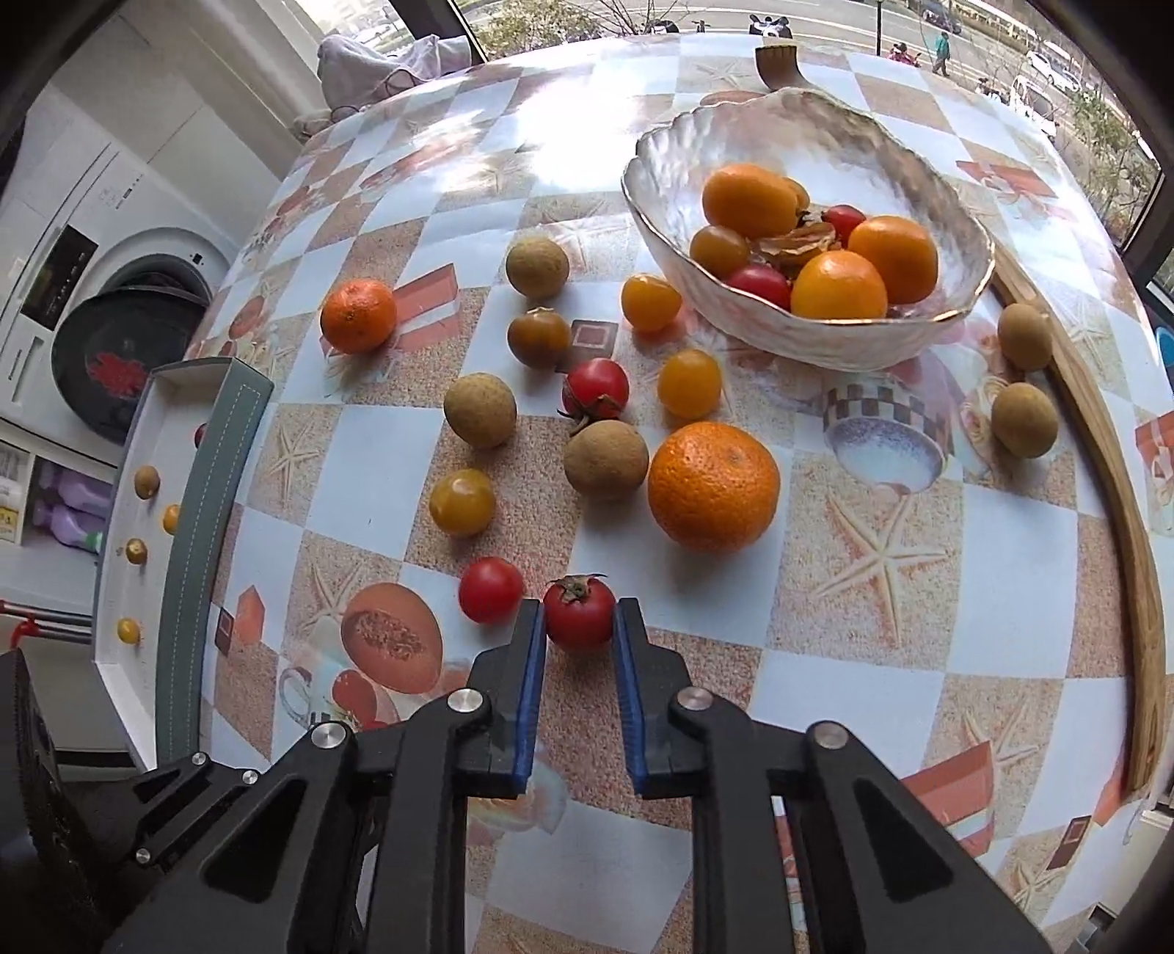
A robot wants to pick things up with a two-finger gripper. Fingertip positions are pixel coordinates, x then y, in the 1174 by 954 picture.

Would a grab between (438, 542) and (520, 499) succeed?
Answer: Yes

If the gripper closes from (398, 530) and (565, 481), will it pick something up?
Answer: Yes

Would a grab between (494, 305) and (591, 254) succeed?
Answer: Yes

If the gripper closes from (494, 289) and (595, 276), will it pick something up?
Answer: Yes

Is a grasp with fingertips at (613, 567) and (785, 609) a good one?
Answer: No

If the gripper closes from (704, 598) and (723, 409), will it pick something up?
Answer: Yes

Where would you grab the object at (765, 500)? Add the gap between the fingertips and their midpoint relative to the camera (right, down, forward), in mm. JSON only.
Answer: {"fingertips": [[621, 495], [811, 504]], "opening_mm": 59, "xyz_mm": [42, 0, 130]}

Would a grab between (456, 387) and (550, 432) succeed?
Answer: Yes

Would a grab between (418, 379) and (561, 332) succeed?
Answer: No

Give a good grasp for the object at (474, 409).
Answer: [[419, 445], [574, 395]]

